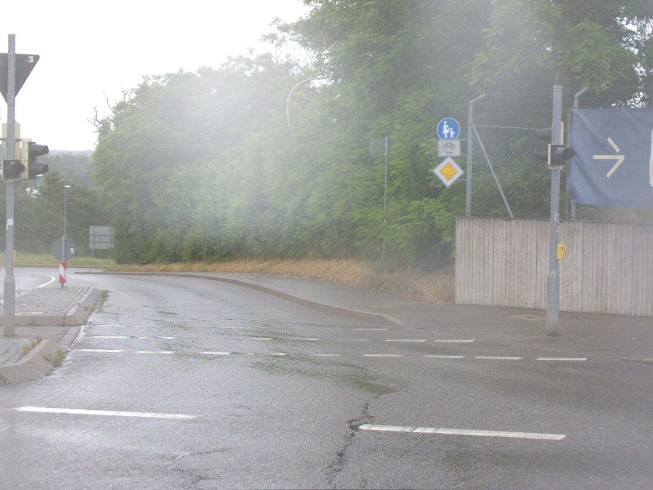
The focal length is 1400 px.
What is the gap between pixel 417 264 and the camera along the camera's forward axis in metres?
33.1

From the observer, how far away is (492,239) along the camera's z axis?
23.8m

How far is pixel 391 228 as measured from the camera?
112 feet

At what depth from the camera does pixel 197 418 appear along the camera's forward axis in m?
11.1

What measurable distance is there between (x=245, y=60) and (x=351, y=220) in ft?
110

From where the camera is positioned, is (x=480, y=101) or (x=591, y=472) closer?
(x=591, y=472)

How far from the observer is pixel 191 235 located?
72520 mm

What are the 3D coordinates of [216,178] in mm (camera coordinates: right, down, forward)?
(-5398, -3261, 68754)

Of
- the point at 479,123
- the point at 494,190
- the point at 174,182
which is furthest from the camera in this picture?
the point at 174,182

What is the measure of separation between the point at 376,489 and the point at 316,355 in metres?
8.74

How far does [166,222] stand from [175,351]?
63.3m

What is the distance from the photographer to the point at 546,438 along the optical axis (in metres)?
10.1

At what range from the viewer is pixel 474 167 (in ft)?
79.8

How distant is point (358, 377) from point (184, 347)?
4.50 metres

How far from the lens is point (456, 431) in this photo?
10583 millimetres

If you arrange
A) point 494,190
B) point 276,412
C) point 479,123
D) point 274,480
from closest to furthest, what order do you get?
point 274,480
point 276,412
point 494,190
point 479,123

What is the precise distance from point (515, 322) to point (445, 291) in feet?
19.2

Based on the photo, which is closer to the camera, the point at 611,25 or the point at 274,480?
the point at 274,480

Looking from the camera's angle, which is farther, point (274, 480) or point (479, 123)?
point (479, 123)

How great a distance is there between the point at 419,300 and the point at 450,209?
2.26 meters

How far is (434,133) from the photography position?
100ft

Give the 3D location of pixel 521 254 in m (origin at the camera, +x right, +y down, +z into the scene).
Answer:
(3.23, 0.15, 23.11)

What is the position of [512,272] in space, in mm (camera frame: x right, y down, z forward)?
(3100, 460, 23292)
